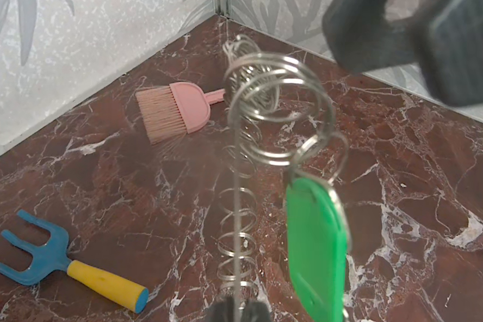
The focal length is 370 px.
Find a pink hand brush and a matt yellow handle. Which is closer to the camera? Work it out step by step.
Pink hand brush: pixel (177, 105), depth ≈ 64.6 cm
Matt yellow handle: pixel (104, 282), depth ≈ 41.6 cm
Comparison: 41.6 < 64.6
Closer: matt yellow handle
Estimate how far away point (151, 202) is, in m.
0.515
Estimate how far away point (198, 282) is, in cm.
43.7
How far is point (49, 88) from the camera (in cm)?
65.2
